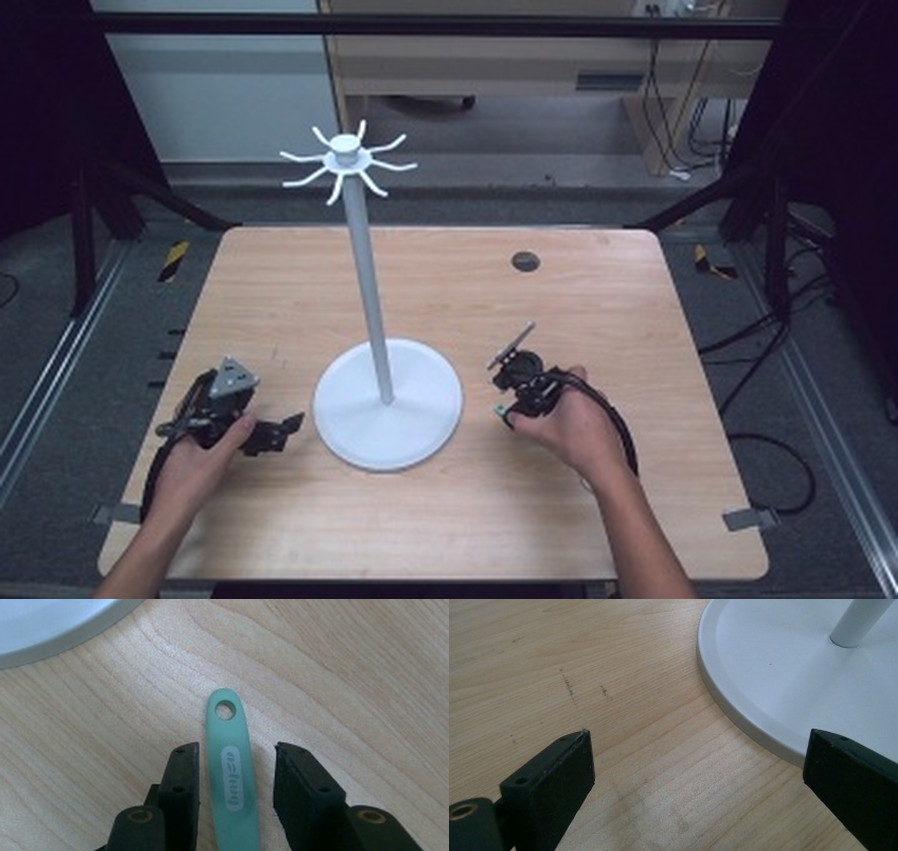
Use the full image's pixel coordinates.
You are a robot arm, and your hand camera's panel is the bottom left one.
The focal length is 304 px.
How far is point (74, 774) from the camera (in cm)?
12.0
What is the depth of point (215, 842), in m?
0.123
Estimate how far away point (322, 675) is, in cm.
12.5
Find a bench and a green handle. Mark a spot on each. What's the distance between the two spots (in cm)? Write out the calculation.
Bench: at (370, 664), depth ≈ 12.7 cm
Green handle: at (235, 790), depth ≈ 11.9 cm
Gap across the image ≈ 7.7 cm
Depth gap = 12.7 - 11.9 = 0.8 cm
Distance = √(gap across the image² + depth gap²) = √(7.7² + 0.8²) = 7.7 cm
